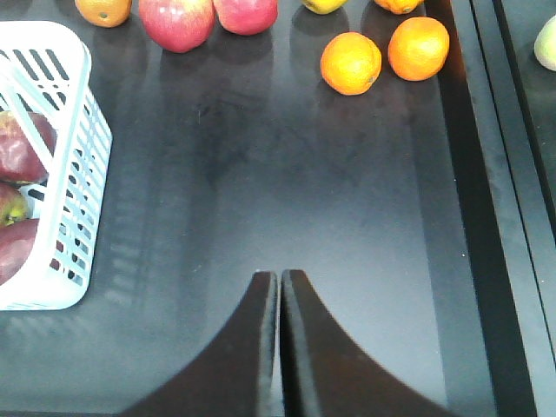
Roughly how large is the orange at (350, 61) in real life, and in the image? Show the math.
Real size ≈ 6.9 cm
Edges: (333, 88), (367, 38)
Size in the image = √((367 − 333)² + (88 − 38)²) = 60 px
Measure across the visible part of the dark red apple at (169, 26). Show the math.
Real size ≈ 8.5 cm
Edges: (144, 26), (213, 26)
Size in the image = 213 − 144 = 69 px
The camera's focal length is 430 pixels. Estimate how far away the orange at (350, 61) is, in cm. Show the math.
Distance = focal length × real size / size in the image = 430 × 6.9 / 60 = 49.5 cm
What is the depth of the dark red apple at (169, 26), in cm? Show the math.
Distance = focal length × real size / size in the image = 430 × 8.5 / 69 = 53.0 cm
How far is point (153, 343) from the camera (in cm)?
43.7
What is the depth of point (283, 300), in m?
0.10
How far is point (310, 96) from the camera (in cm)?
56.0
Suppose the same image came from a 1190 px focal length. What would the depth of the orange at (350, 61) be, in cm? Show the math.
Distance = focal length × real size / size in the image = 1190 × 6.9 / 60 = 136.8 cm
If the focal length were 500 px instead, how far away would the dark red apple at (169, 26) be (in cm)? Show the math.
Distance = focal length × real size / size in the image = 500 × 8.5 / 69 = 61.6 cm
